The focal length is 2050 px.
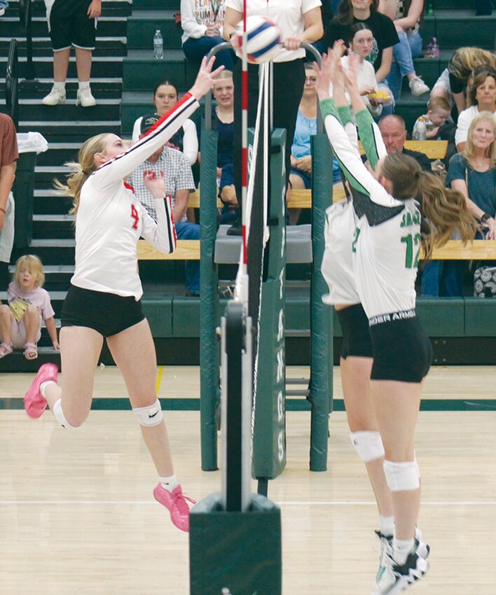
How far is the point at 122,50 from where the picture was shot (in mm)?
21008

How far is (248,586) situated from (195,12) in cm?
1310

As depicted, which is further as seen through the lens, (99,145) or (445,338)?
(445,338)

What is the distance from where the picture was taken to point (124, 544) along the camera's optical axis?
29.5 ft

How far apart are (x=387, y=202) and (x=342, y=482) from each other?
139 inches

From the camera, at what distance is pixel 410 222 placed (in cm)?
757

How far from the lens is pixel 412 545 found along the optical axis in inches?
296

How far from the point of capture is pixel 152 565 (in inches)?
336

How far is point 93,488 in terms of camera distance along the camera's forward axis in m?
10.5

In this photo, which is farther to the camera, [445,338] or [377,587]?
[445,338]

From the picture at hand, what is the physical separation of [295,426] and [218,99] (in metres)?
4.17

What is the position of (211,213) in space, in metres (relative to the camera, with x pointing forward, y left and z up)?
(11.12, 0.20, 0.45)

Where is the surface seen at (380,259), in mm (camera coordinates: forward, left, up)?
(7525, -487, 140)

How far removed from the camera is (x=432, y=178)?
8.07 metres

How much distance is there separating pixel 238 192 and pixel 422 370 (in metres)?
4.85

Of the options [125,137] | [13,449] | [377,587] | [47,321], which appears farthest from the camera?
[125,137]

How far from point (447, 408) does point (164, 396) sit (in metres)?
1.97

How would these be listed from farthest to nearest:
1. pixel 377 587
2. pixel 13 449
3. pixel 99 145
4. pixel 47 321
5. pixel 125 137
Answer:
pixel 125 137
pixel 47 321
pixel 13 449
pixel 99 145
pixel 377 587

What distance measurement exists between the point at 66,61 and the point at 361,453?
11.1 metres

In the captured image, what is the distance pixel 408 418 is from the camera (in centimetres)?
736

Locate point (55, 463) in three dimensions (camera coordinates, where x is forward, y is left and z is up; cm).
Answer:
(1130, 106, -91)

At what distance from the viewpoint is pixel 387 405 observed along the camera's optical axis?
7.36 m

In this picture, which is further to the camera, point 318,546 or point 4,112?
point 4,112
